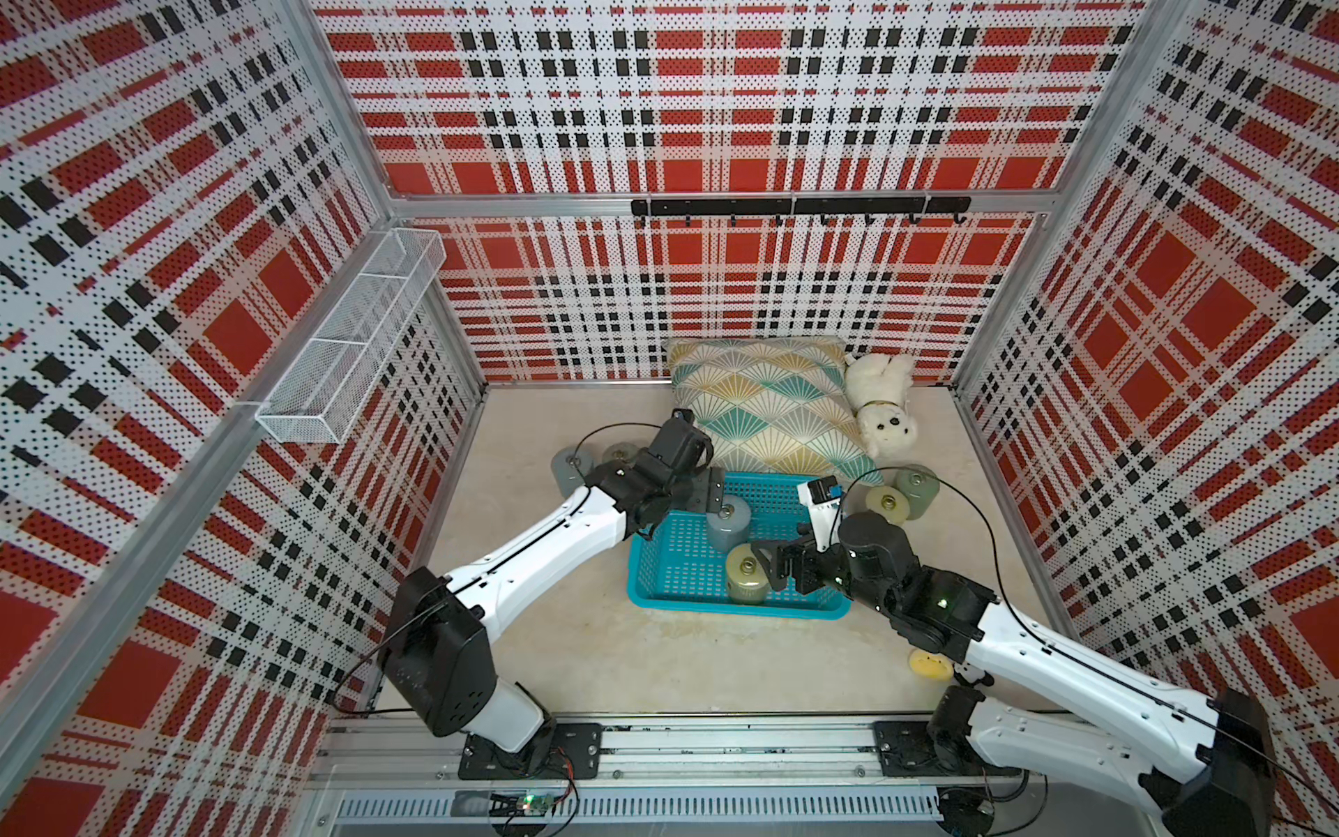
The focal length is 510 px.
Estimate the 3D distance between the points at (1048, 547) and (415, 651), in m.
1.069
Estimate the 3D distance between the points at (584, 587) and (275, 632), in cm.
43.2
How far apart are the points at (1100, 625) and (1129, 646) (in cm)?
5.6
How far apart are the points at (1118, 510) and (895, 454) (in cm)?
37.6
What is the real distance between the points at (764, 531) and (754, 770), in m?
0.392
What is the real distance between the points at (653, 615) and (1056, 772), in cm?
57.4
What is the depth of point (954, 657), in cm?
53.5
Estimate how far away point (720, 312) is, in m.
1.151
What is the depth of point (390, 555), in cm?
93.4
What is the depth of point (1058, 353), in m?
0.951
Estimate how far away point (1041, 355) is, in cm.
99.7
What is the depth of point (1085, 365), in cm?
88.6
